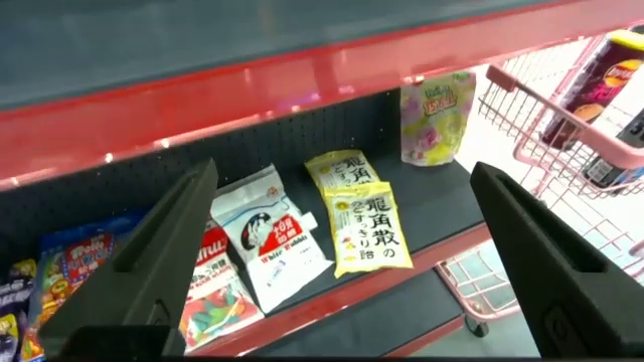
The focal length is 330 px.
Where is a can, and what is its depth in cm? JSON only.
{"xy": [607, 73], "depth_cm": 54.4}
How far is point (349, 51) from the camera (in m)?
0.236
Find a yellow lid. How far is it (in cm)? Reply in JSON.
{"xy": [627, 38], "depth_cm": 51.7}
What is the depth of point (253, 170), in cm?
69.7
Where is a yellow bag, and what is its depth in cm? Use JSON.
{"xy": [369, 244], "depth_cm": 57.5}
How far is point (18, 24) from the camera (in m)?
0.268
